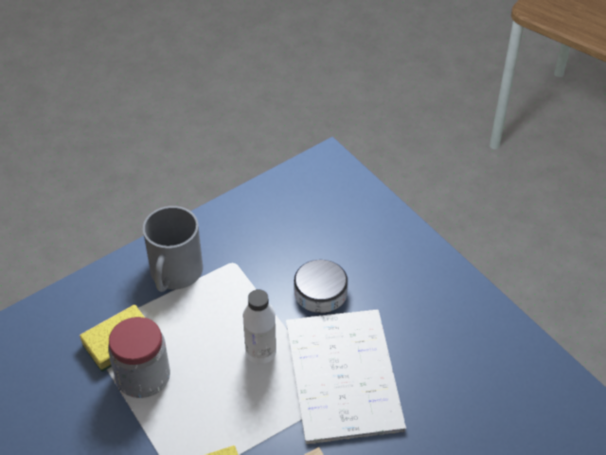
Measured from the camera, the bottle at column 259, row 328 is 1.48 m away.
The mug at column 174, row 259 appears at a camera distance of 1.58 m.
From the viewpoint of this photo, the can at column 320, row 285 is 1.60 m away.
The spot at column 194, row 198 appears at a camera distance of 2.75 m.
